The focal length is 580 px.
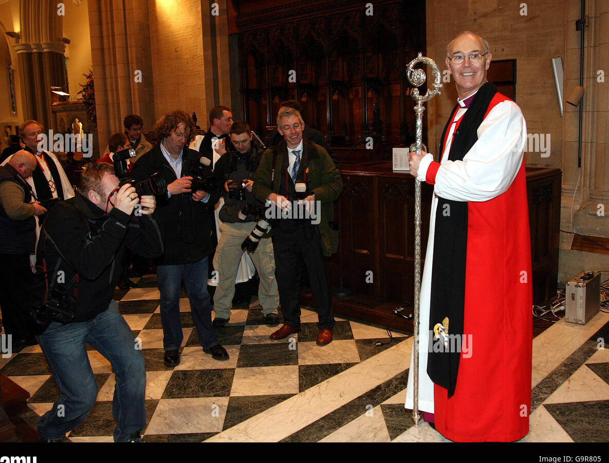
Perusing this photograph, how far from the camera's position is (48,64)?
14.8 meters

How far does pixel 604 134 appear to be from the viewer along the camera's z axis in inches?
190

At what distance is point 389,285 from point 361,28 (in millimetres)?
3866

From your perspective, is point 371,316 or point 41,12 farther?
point 41,12

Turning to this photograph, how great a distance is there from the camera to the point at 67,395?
252cm

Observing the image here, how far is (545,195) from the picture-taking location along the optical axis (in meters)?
4.61

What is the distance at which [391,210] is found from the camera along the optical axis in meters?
4.62

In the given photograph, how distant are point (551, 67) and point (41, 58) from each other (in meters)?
13.4

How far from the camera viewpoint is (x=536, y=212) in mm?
4554

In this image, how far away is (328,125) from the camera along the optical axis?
802 centimetres

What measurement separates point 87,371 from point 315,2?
630 cm

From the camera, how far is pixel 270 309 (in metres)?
4.68

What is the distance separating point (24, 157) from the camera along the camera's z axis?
4.18 meters

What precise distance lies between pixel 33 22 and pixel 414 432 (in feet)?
49.8

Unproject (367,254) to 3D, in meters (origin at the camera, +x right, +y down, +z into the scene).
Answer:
(0.52, 0.19, 4.81)

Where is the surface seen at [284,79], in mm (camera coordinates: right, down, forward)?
(-287, -2220, 8462)

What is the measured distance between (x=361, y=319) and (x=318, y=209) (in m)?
1.10

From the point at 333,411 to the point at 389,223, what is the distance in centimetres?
203
